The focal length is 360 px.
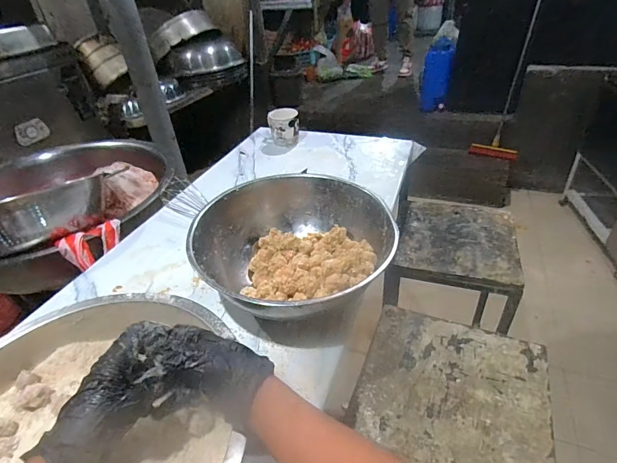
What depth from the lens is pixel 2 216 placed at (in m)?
0.726

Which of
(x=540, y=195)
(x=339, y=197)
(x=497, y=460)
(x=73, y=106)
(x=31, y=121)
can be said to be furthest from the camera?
(x=540, y=195)

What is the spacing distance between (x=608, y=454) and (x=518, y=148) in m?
1.818

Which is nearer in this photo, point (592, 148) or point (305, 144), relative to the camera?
point (305, 144)

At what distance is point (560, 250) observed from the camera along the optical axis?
2.032m

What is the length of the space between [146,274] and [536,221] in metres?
2.393

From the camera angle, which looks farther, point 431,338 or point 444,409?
point 431,338

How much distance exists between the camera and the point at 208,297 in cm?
62.0

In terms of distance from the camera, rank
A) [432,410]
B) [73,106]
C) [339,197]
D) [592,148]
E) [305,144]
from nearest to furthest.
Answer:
[432,410]
[339,197]
[305,144]
[73,106]
[592,148]

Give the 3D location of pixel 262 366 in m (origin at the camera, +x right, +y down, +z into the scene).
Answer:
(-0.045, 0.132, 0.355)

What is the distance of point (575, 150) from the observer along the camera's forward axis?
86.62 inches

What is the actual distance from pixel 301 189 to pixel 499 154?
83.21 inches

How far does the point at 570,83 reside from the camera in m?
2.119

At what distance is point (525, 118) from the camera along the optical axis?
93.16 inches

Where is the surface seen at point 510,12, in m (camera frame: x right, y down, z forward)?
(1.192, -1.293, 2.151)

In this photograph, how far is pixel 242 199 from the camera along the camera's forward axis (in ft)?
2.215

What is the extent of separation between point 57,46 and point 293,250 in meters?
1.832

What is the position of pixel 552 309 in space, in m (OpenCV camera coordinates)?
(1.126, 0.359, 1.682)

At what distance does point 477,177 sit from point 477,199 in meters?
0.149

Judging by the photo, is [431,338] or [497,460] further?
[431,338]

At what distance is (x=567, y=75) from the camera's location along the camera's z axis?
2.101 meters

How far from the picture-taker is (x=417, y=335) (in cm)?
70.7

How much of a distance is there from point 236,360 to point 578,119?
101.09 inches
